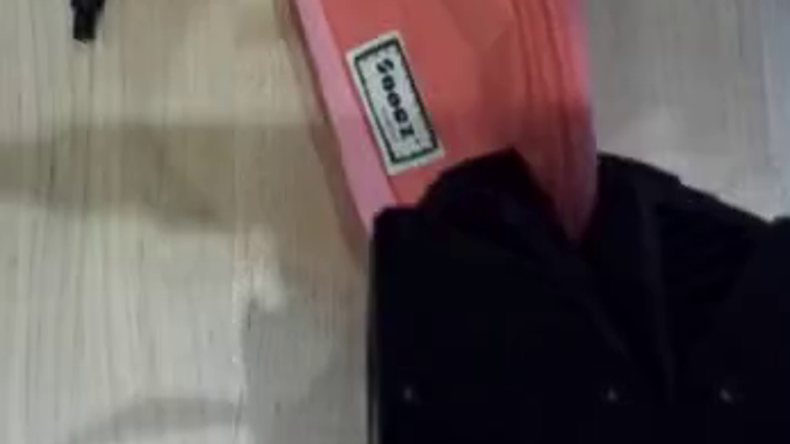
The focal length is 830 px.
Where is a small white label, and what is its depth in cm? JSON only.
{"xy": [408, 140], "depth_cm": 21.6}
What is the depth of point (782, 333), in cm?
12.5
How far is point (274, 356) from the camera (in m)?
0.257
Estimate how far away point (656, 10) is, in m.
0.287
